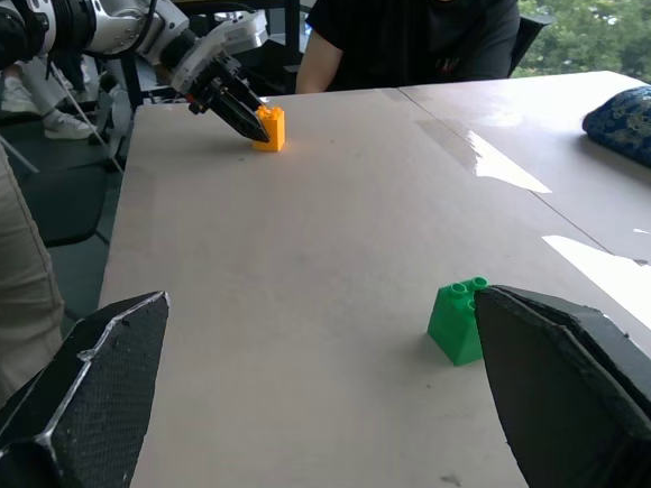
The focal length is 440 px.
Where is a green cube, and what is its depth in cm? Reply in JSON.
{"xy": [452, 330], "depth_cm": 24.1}
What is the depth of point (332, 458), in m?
0.206
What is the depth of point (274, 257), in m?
0.330
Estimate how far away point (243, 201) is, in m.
0.394
